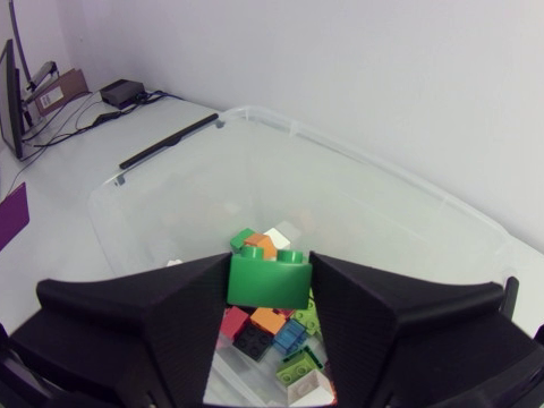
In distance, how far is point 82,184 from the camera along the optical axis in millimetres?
469

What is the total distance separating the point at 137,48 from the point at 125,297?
1.013 m

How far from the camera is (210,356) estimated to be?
0.091 metres

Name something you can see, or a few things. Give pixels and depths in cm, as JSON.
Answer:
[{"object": "green duplo brick", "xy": [269, 280], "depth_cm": 12.2}]

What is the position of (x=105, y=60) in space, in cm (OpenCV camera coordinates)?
(-87.2, -73.4, 98.3)

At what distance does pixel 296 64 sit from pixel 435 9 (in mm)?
277

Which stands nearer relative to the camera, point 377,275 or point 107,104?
point 377,275

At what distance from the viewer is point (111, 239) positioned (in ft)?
0.453

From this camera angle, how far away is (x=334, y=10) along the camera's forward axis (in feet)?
1.050

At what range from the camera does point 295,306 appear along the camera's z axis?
0.401 ft

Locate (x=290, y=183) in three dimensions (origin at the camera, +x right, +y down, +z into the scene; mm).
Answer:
(19, -21, 257)

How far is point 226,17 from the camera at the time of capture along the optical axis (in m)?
0.448

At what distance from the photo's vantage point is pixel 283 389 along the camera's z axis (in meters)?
0.216

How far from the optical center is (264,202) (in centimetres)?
30.6

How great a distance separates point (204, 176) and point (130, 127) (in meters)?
0.540

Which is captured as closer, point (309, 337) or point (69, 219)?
point (309, 337)

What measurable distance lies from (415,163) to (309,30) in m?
0.299

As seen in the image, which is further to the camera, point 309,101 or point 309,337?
point 309,101
